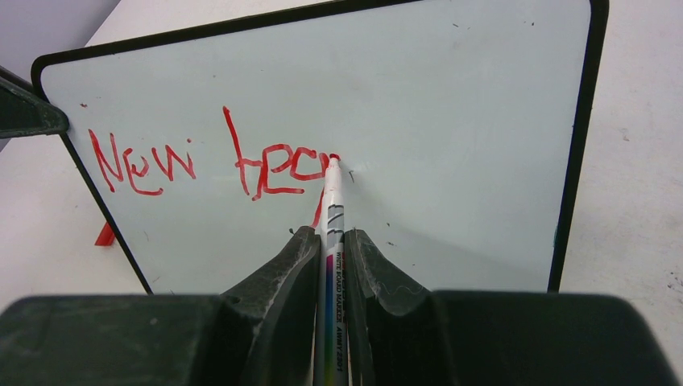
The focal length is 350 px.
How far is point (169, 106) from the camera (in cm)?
19.4
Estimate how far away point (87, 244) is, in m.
0.384
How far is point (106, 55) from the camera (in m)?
0.187
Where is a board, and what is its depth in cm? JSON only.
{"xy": [435, 88], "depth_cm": 16.0}
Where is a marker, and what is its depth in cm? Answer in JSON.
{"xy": [325, 342], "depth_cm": 10.4}
